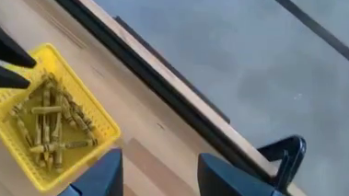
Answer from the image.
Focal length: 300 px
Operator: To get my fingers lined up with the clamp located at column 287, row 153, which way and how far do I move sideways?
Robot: Right by 19 cm.
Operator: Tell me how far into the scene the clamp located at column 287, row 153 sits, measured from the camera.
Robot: 42 cm.
